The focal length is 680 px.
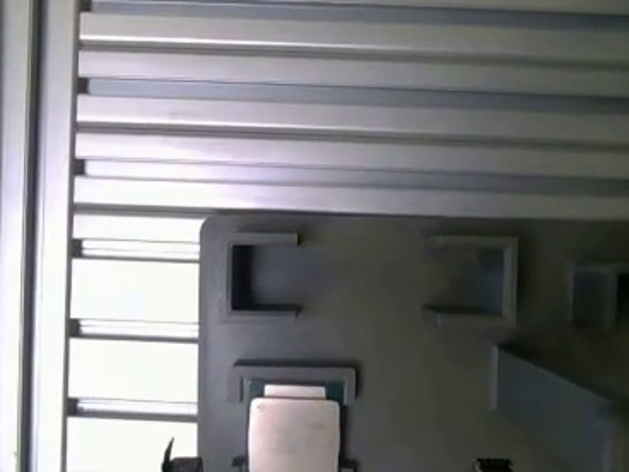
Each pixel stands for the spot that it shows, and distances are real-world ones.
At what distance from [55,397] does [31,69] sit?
0.533ft

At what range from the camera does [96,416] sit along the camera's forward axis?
32.9cm

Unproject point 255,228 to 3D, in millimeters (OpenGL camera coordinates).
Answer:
(-28, 4, -325)

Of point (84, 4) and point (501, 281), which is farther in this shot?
point (84, 4)

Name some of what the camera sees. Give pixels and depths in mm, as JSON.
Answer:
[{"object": "grey fixture plate", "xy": [404, 383], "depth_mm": 325}]

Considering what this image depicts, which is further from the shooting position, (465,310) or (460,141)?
(460,141)

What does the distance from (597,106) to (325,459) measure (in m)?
0.21

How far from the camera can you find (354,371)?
1.028 feet

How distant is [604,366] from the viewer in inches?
12.94

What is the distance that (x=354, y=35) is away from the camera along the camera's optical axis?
1.098 feet

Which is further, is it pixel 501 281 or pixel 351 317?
pixel 351 317

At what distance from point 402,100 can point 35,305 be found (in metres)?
0.21

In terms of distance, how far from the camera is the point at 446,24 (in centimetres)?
33.5

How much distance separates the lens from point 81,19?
33.1 cm

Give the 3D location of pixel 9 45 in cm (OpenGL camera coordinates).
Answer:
(-15.0, 9.4, -32.9)

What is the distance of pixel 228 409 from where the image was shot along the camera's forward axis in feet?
1.05

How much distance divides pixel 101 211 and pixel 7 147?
0.06 meters

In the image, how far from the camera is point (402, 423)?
325 millimetres
